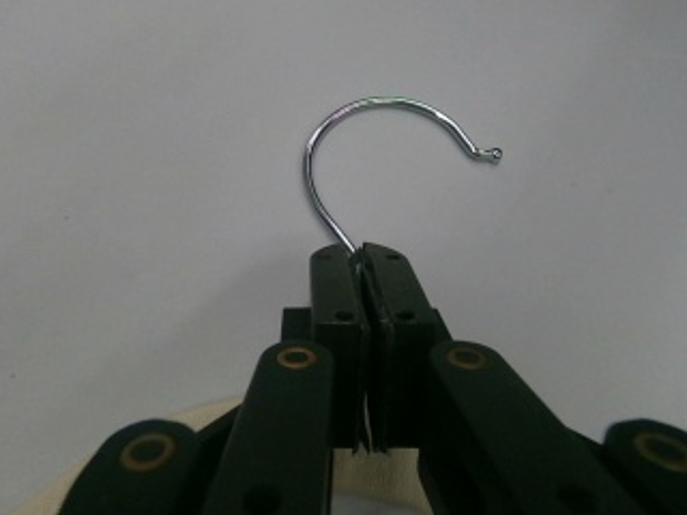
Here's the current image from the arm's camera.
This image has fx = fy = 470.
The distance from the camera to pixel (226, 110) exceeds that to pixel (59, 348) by 2.7 centimetres.
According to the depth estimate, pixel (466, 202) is 12.5 centimetres from the camera.
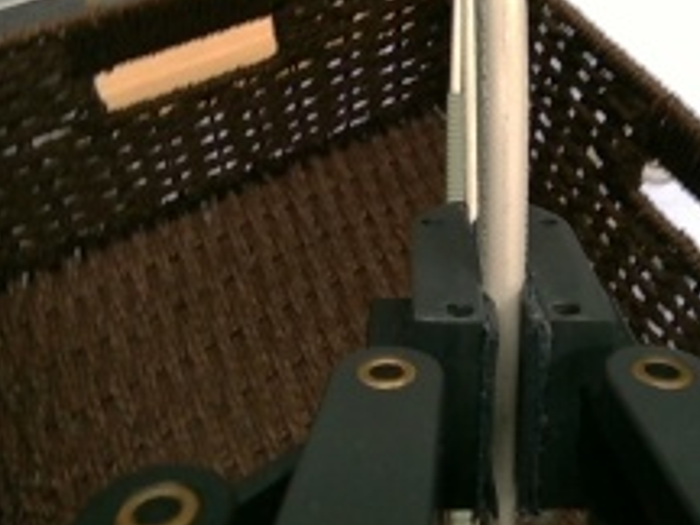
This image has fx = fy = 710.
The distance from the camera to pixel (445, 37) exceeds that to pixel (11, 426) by 5.0 centimetres.
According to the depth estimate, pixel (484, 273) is 8.7 centimetres from the camera.
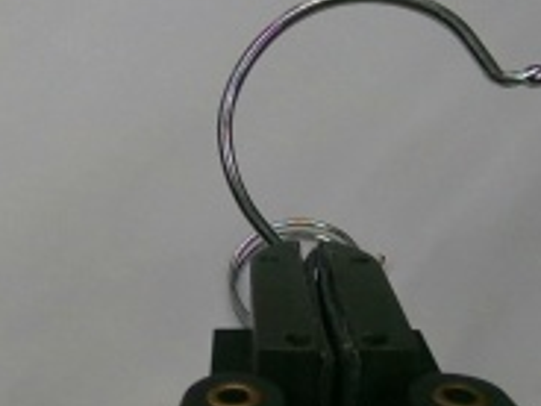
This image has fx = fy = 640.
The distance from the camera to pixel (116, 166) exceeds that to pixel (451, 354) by 5.4 centimetres.
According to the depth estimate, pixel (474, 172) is 25.4 centimetres from the camera.
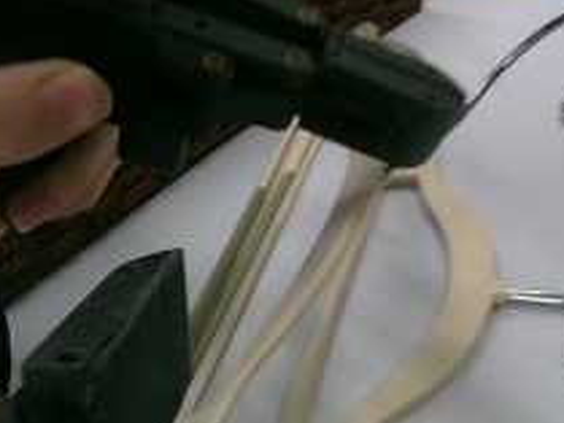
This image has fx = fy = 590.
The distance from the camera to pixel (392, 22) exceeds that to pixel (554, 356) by 22.9 centimetres.
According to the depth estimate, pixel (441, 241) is 26.6 centimetres from the camera.
